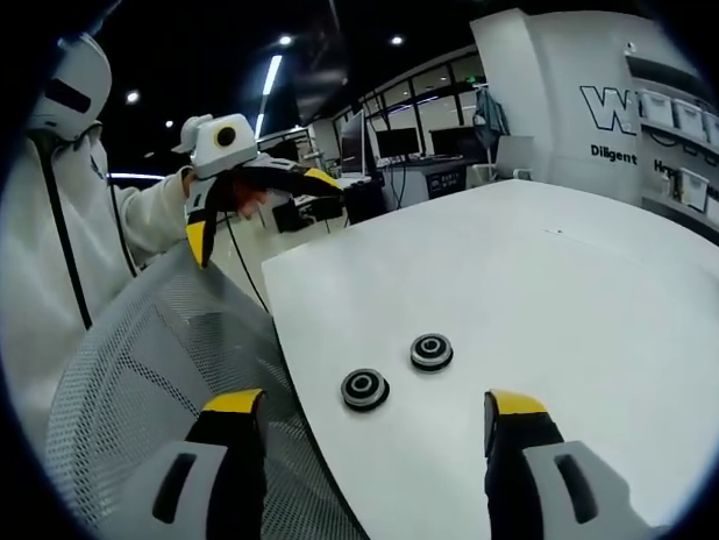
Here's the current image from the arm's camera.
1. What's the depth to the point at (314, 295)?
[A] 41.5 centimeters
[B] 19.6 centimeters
[A] 41.5 centimeters
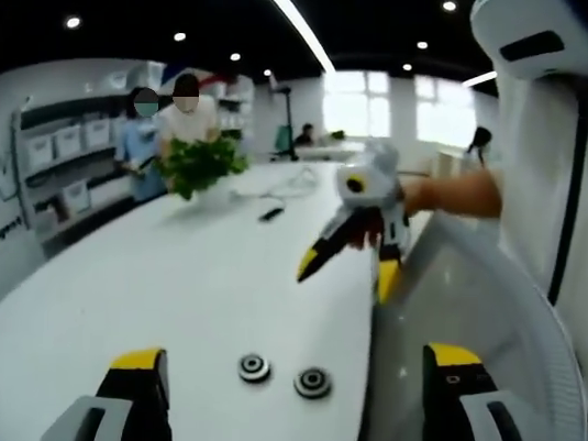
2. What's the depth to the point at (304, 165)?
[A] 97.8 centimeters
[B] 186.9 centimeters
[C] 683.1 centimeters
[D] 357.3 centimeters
[B] 186.9 centimeters
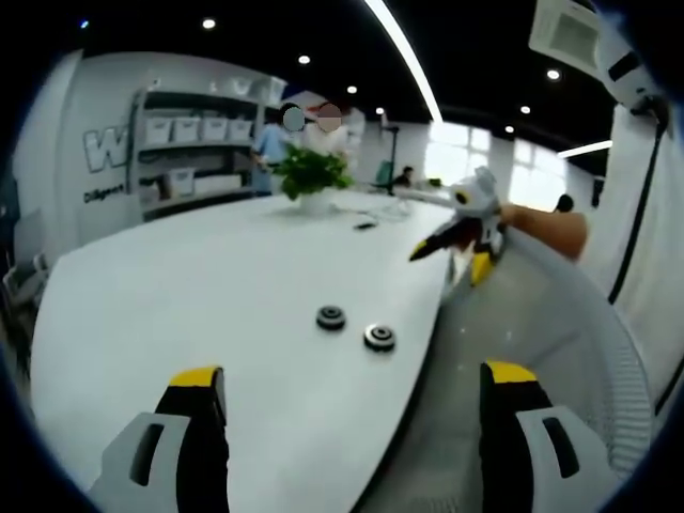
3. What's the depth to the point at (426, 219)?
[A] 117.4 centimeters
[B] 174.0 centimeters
[A] 117.4 centimeters
